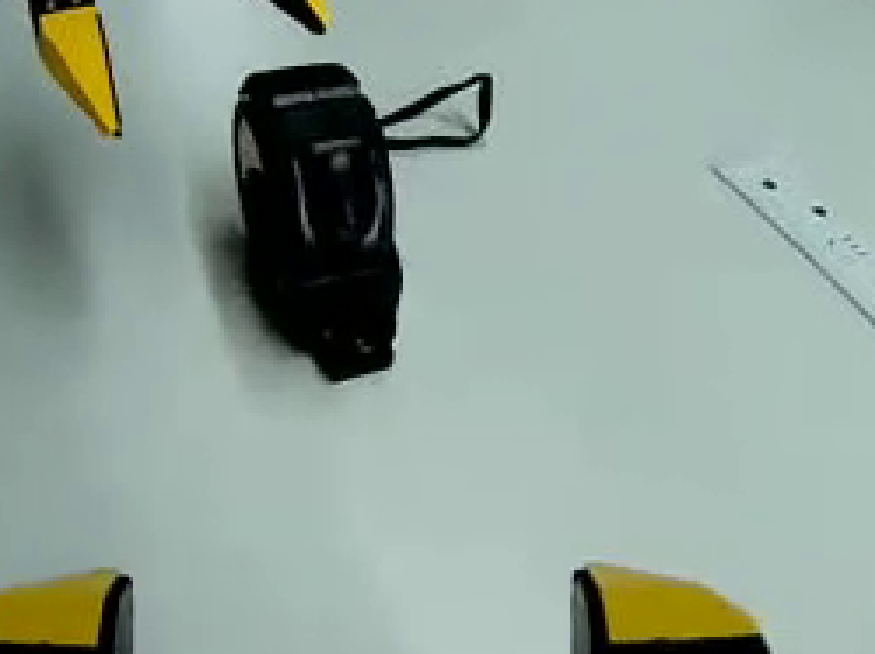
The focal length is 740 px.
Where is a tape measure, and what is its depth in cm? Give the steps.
Position in the image: (320, 204)
Opposite edges: (338, 379), (364, 100)
Size in the image = √((364 − 338)² + (379 − 100)²) = 280 px
Physical size ≈ 9.6 cm
Distance = focal length × physical size / size in the image = 740 × 9.6 / 280 = 25.4 cm
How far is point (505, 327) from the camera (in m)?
0.280
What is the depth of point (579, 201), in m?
0.353
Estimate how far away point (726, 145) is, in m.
0.409
